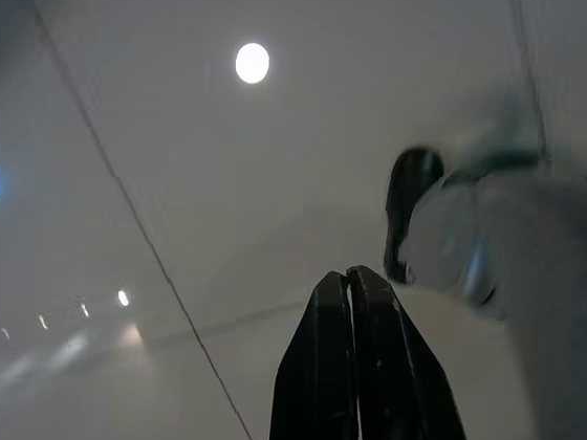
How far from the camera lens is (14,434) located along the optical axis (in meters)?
0.829

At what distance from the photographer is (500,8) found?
20.09 inches

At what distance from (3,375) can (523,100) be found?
0.982 meters

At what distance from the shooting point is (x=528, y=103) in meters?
0.541

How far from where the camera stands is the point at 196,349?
0.719m

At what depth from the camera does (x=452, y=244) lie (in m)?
0.251

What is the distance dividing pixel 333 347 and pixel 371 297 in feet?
0.049

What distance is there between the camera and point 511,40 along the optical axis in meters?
0.520

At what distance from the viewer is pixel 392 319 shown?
7.9 centimetres

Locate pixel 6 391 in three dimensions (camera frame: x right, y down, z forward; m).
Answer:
(-0.537, 0.321, 0.806)

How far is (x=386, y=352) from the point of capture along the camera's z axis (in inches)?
2.84

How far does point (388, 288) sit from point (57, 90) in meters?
0.681

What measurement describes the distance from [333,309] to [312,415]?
0.023 m

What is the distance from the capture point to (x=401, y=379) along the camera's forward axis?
6.8 centimetres

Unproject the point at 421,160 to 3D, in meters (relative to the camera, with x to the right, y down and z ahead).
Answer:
(0.166, -0.076, 0.543)

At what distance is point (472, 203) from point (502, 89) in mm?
383

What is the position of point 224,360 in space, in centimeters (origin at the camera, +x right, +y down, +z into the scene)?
(-11.7, 24.2, 73.0)

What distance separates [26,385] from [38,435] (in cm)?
11.1
